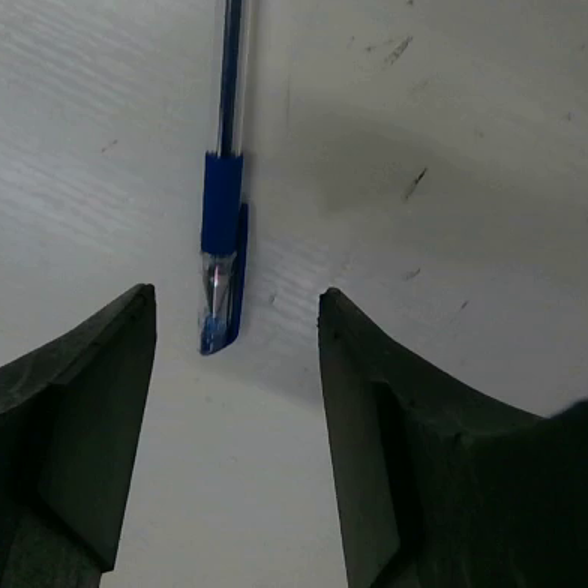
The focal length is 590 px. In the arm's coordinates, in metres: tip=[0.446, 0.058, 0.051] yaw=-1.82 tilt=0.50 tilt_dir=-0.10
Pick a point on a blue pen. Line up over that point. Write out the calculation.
Blue pen: pixel (225, 212)
Going straight down, the gripper lands at: (245, 254)
Offset right in the picture ≈ -0.006 m
Offset up in the picture ≈ 0.014 m
Picture right, in the arm's axes = (cos(yaw), sin(yaw)) = (cos(-1.82), sin(-1.82)) = (-0.247, -0.969)
Picture up, in the arm's axes = (-sin(yaw), cos(yaw)) = (0.969, -0.247)
Move = offset right × picture right + offset up × picture up = -0.006 × (-0.247, -0.969) + 0.014 × (0.969, -0.247) = (0.015, 0.002) m
Target = tip + move = (0.446, 0.058) + (0.015, 0.002) = (0.461, 0.060) m
Distance to move = √(0.015² + 0.002²) = 0.015 m
Lined up before moving (within 0.02 m)? 0.015 < 0.02, so yes
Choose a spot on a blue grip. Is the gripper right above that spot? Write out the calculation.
Blue grip: pixel (222, 171)
Going straight down, the gripper lands at: (245, 254)
Offset right in the picture ≈ -0.006 m
Offset up in the picture ≈ 0.026 m
Picture right, in the arm's axes = (cos(yaw), sin(yaw)) = (cos(-1.82), sin(-1.82)) = (-0.247, -0.969)
Picture up, in the arm's axes = (-sin(yaw), cos(yaw)) = (0.969, -0.247)
Move = offset right × picture right + offset up × picture up = -0.006 × (-0.247, -0.969) + 0.026 × (0.969, -0.247) = (0.027, -0.001) m
Target = tip + move = (0.446, 0.058) + (0.027, -0.001) = (0.473, 0.057) m
Distance to move = √(0.027² + (-0.001)²) = 0.027 m
Lined up (within 0.02 m)? 0.027 ≥ 0.02, so no
